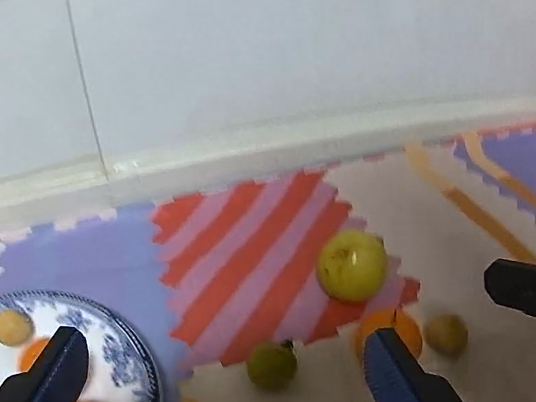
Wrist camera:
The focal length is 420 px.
Question: Sweeping sideways from the photo's centre, which direction gets you to the blue-and-white plate at (133, 372) before you hit the edge, right or left?
Answer: left

Question: Rotate this image 180 degrees: would the small green fruit at (271, 363) then appear lower than the big yellow-green fruit at (350, 266)?
Answer: no

Question: If this photo were printed across a two-page spread, which page would the blue-and-white plate at (133, 372) be on, left or right?
Answer: left

